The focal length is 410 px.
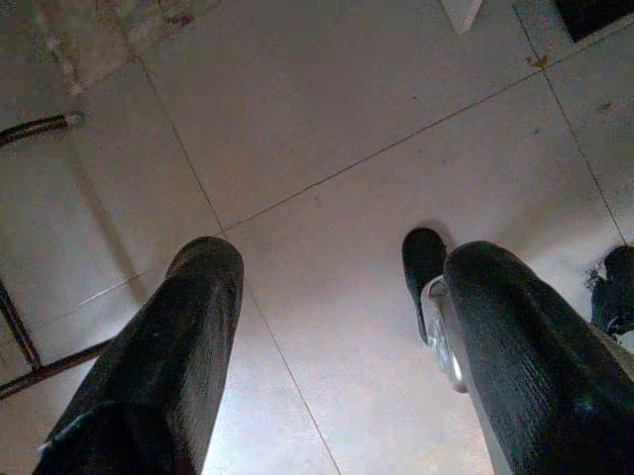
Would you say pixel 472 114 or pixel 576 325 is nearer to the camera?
pixel 576 325

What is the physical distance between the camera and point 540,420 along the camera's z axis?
65 millimetres

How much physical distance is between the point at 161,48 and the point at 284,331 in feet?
1.807

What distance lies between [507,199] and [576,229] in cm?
11.2

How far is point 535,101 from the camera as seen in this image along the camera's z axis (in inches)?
24.08

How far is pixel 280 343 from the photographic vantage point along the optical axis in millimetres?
717

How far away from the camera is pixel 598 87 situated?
0.597 metres

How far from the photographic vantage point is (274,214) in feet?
2.286

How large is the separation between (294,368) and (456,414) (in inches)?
11.22

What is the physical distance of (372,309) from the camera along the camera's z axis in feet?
2.231

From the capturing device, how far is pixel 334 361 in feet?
2.299

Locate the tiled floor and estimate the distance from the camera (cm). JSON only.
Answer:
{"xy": [327, 130], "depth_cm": 66.7}

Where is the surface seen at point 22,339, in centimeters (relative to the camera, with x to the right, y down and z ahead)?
(-61.1, 21.2, 80.2)

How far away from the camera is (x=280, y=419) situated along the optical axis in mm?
727

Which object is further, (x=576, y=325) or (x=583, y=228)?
(x=583, y=228)

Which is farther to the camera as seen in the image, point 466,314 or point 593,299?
point 593,299

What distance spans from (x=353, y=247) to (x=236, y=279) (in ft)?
1.919

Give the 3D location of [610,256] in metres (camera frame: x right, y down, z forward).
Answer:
(0.436, 0.033, 0.604)
